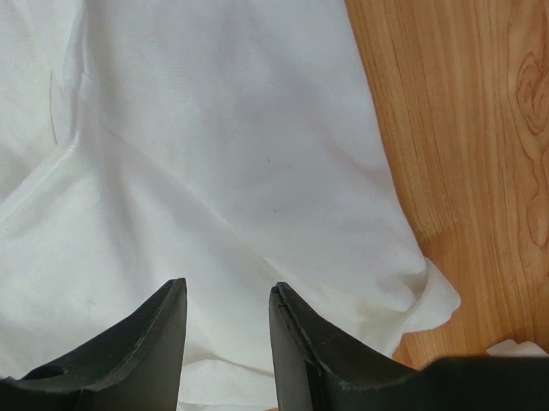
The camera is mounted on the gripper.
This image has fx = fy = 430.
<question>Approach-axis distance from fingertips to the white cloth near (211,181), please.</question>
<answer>72 mm from the fingertips.</answer>
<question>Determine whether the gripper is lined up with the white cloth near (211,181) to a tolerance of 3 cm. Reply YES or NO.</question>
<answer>YES</answer>
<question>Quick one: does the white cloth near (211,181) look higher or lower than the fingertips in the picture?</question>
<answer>The white cloth near (211,181) is higher in the picture.</answer>
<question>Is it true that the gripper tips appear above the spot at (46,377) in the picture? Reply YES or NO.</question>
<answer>YES.</answer>
